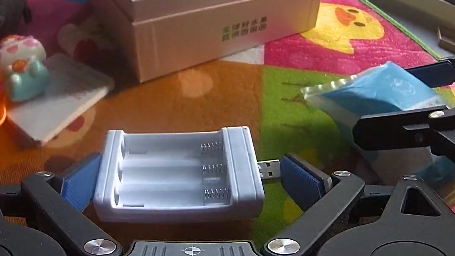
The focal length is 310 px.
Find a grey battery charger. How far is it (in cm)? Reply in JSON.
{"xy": [178, 173], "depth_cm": 13.9}
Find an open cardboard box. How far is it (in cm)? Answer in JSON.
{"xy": [224, 31], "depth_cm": 25.5}
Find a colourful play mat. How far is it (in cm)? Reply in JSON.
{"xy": [224, 97], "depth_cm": 23.2}
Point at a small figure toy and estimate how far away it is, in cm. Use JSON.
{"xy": [23, 68], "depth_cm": 20.6}
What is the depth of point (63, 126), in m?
0.21
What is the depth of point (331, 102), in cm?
17.1
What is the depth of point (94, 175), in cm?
12.7
